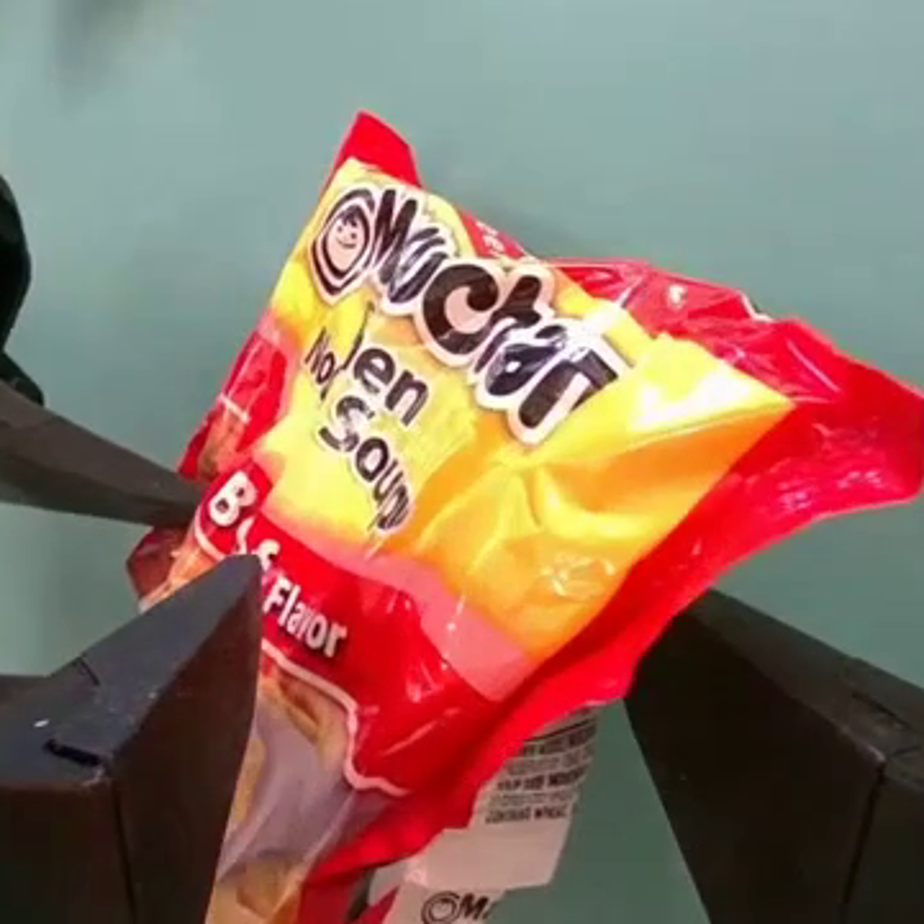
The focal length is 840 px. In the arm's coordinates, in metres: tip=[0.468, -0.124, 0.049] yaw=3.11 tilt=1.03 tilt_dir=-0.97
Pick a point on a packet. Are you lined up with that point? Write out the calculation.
Packet: at (514, 435)
Spot straight below the gripper: (460, 609)
Offset right in the image ≈ 0.018 m
Offset up in the image ≈ 0.016 m
Image right, in the arm's axes = (cos(yaw), sin(yaw)) = (cos(3.11), sin(3.11)) = (-1.000, 0.032)
Image up, in the arm's axes = (-sin(yaw), cos(yaw)) = (-0.032, -1.000)
Move = offset right × image right + offset up × image up = 0.018 × (-1.000, 0.032) + 0.016 × (-0.032, -1.000) = (-0.019, -0.015) m
Target = tip + move = (0.468, -0.124) + (-0.019, -0.015) = (0.449, -0.139) m
Length of the move = √((-0.019)² + (-0.015)²) = 0.024 m
Lined up (within 0.02 m)? 0.024 ≥ 0.02, so no
